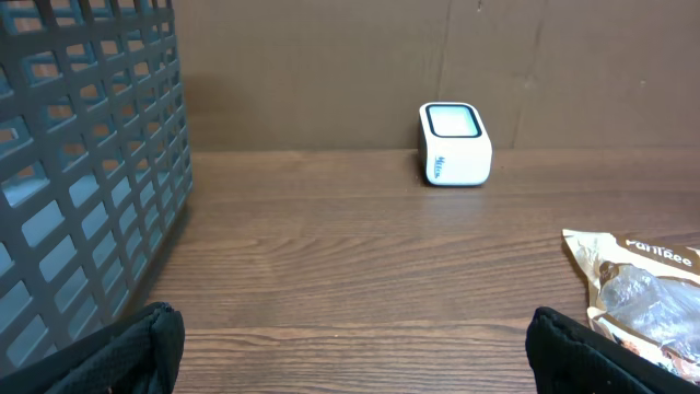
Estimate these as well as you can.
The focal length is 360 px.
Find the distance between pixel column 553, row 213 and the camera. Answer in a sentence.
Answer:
Measured from the camera, pixel column 553, row 213 is 44.6 cm away.
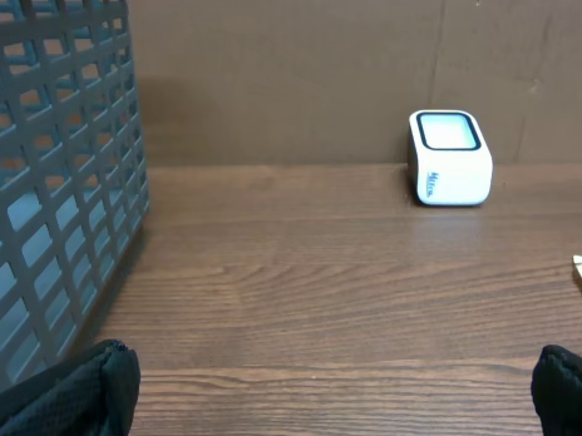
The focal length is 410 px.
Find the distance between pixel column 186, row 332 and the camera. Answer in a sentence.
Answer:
Measured from the camera, pixel column 186, row 332 is 33.6 cm away.
